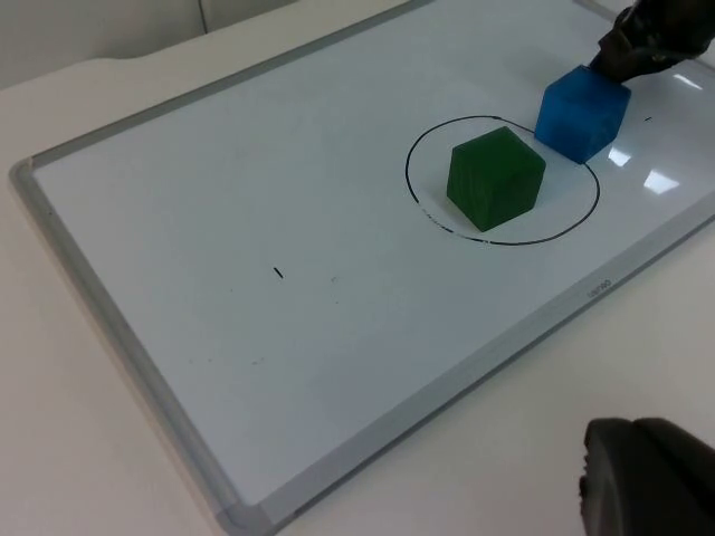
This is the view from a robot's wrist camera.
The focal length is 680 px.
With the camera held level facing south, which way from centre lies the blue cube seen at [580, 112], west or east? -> west
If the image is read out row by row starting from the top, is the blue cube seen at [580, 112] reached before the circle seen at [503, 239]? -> yes
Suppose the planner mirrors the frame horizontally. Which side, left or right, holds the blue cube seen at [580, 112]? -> left
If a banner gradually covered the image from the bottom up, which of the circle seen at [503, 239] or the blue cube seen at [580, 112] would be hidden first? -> the circle
